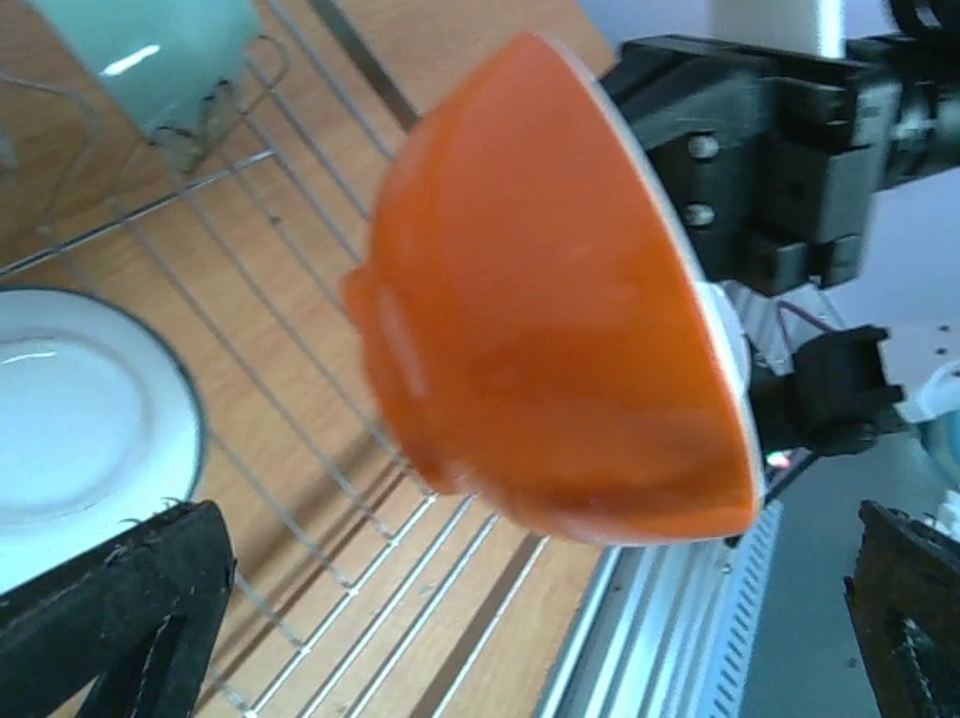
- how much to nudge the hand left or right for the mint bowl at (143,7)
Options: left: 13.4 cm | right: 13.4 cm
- left: 13.4 cm
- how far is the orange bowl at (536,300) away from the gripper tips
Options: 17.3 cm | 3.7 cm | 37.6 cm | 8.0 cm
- 3.7 cm
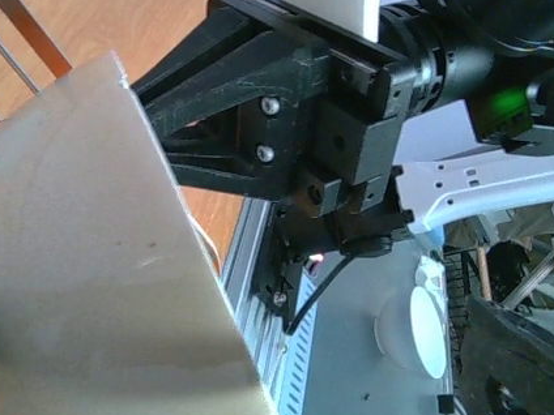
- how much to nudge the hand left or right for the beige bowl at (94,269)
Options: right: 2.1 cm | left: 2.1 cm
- left: 2.1 cm
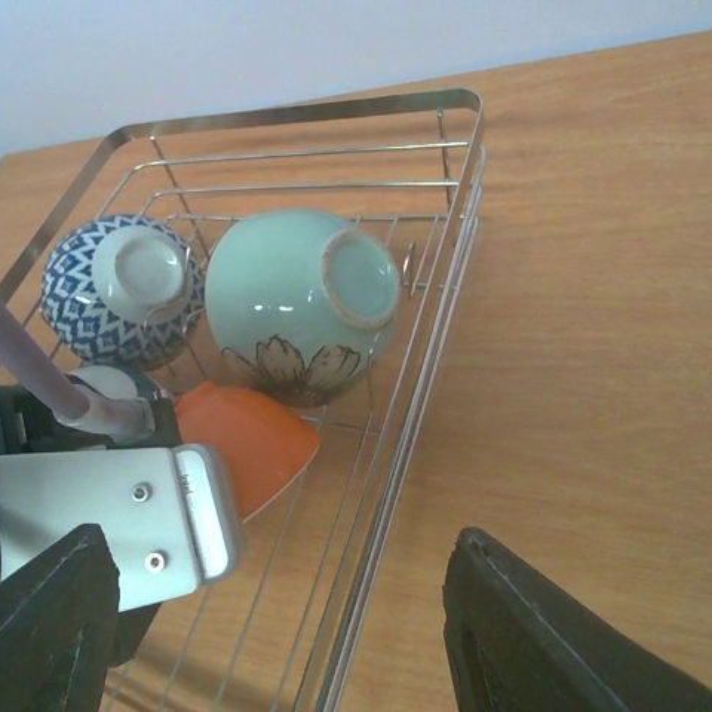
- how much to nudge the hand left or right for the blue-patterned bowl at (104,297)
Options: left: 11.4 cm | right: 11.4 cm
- left: 11.4 cm
